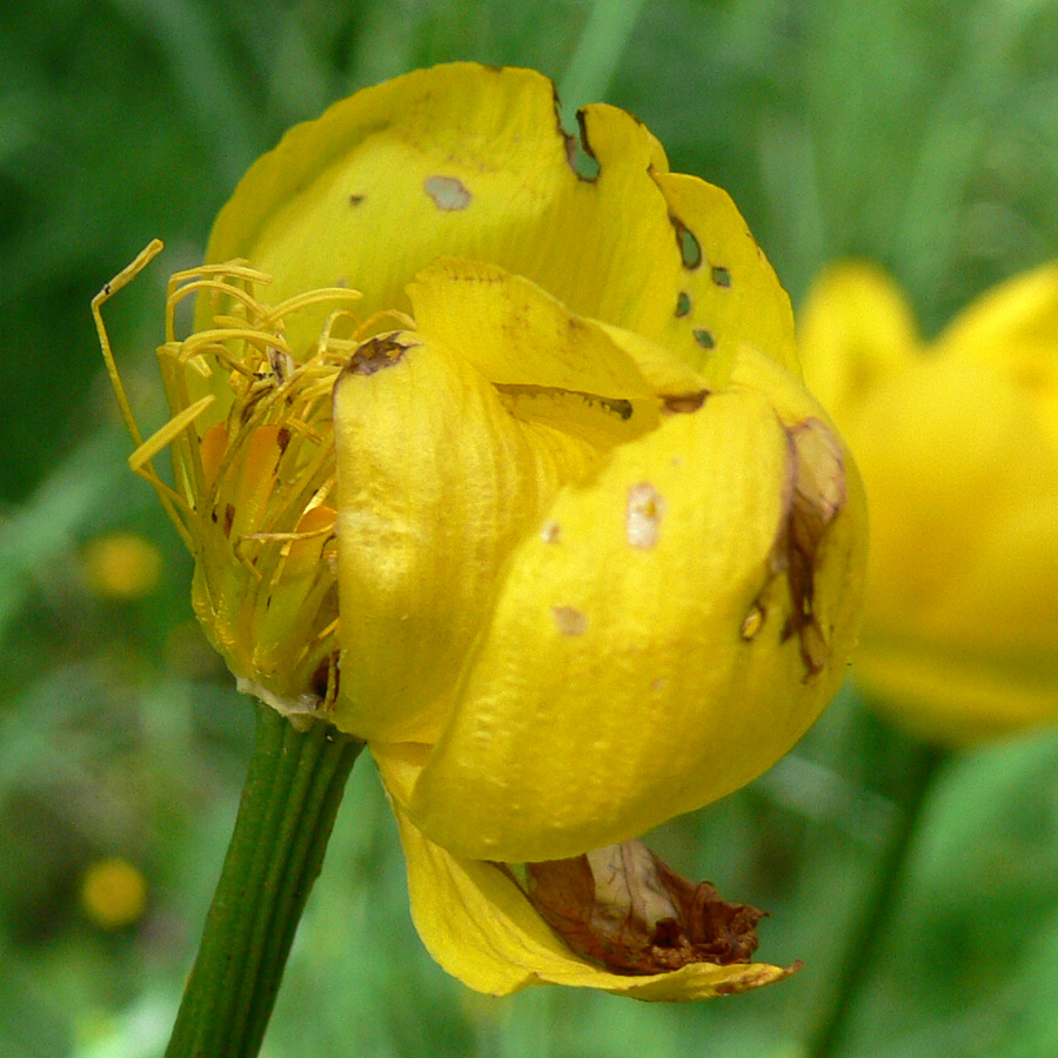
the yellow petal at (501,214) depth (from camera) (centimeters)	8
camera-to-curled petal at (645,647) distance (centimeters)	7
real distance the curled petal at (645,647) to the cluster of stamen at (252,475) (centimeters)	2
